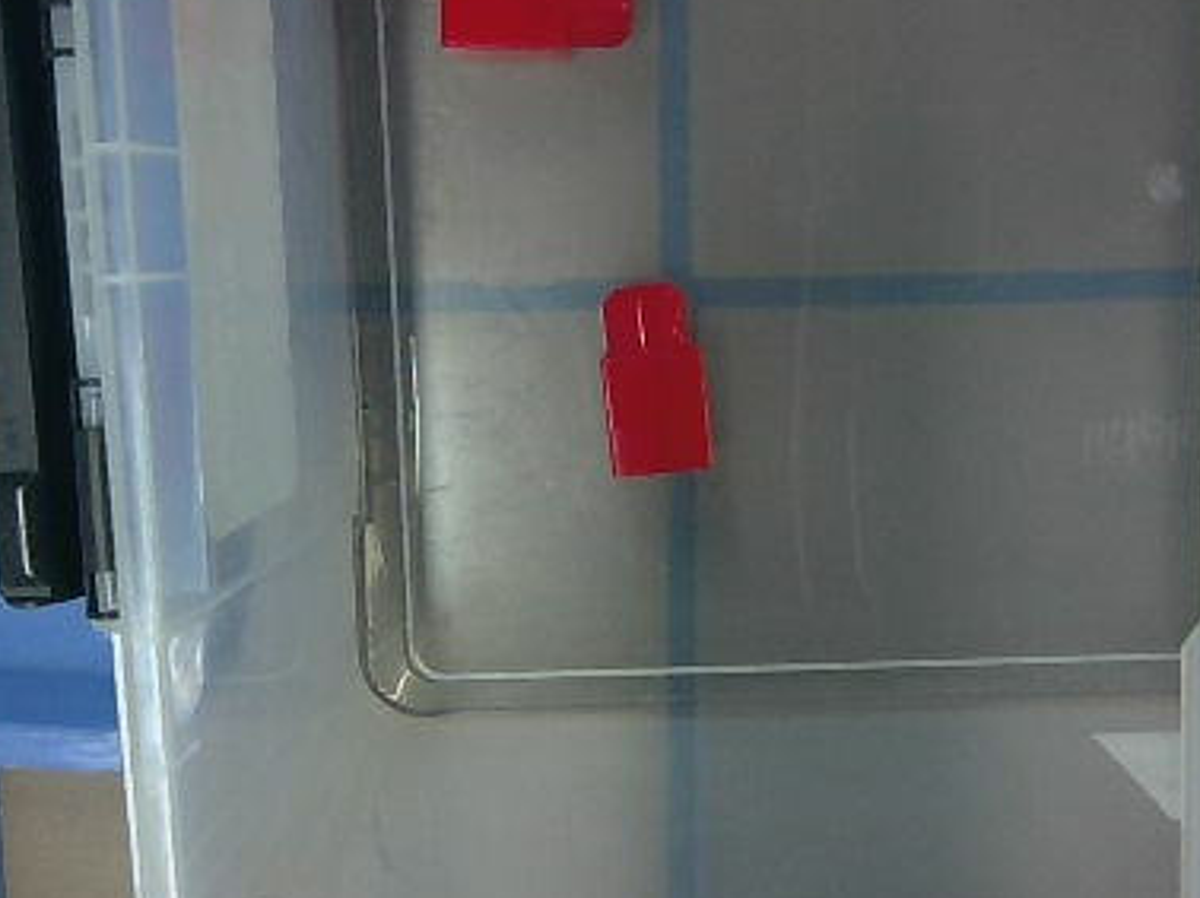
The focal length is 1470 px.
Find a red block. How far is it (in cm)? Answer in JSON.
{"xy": [658, 395], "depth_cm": 44.1}
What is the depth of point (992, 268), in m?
0.467
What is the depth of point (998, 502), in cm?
47.7
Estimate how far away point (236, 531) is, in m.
0.365
